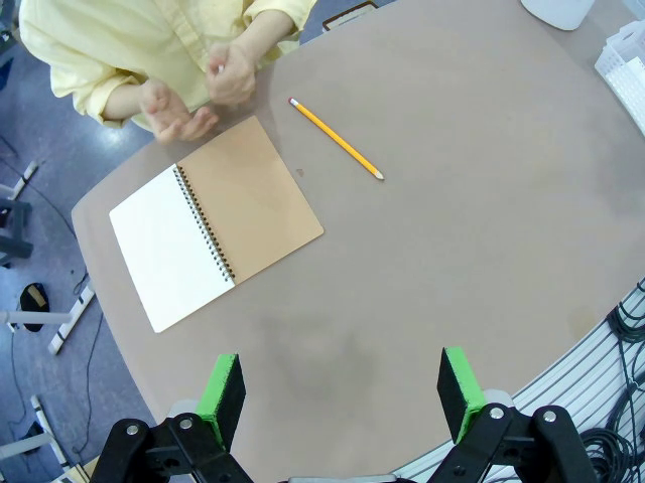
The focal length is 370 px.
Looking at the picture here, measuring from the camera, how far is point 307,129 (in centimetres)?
49.5

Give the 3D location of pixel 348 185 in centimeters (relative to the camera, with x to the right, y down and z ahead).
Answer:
(3.5, -8.0, 47.6)

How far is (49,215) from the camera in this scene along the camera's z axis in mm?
1578

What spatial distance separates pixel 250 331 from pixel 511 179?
409 mm

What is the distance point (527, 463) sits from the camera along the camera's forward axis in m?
0.084

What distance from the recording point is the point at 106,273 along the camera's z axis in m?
0.510

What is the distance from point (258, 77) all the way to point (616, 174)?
0.581 metres

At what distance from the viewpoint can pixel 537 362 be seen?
1.344 feet

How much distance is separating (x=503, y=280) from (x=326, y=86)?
36.8 cm

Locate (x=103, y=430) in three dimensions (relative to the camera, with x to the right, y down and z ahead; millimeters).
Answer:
(-1087, 918, 1422)

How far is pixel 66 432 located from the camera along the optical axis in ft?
4.757

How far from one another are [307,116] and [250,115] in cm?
8.9

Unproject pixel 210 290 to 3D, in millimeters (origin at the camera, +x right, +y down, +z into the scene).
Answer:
(-151, 60, 478)

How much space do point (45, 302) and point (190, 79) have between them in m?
1.653

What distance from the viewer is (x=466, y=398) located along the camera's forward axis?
103 millimetres

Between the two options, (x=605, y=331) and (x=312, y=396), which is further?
(x=605, y=331)

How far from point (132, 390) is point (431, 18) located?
1.743 meters

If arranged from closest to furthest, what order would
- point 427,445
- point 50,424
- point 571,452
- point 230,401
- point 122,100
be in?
point 571,452 < point 230,401 < point 427,445 < point 122,100 < point 50,424

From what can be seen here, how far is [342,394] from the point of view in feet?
1.441

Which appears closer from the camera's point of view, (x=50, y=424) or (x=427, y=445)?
(x=427, y=445)

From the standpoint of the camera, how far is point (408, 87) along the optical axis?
485mm

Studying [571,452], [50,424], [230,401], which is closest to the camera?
[571,452]

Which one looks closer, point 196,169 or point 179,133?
point 179,133
